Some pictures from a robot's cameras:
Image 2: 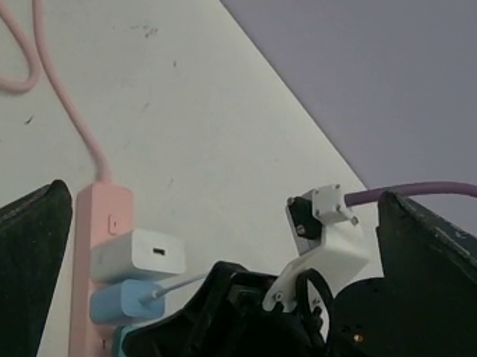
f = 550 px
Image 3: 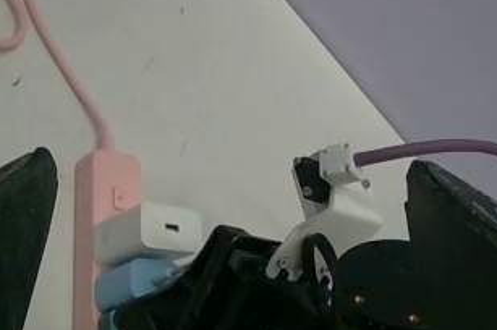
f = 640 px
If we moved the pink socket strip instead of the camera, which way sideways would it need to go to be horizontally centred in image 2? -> right
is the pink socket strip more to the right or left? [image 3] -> left
